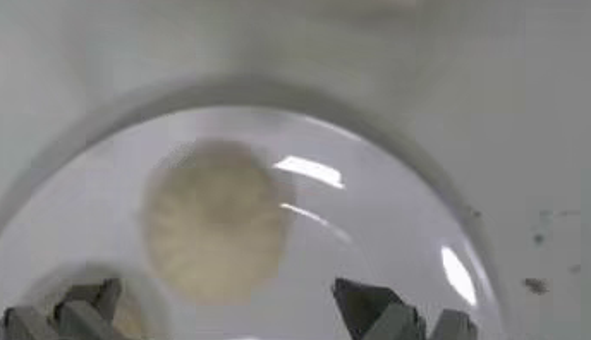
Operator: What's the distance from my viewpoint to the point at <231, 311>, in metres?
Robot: 0.338 metres
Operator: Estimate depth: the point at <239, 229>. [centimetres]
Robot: 33.9 centimetres
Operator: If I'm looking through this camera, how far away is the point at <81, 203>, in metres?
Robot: 0.307 metres
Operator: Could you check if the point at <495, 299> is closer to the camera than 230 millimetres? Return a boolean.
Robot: false
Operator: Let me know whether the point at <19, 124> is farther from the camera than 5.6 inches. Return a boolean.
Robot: true
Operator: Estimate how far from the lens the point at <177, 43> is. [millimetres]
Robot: 347 millimetres
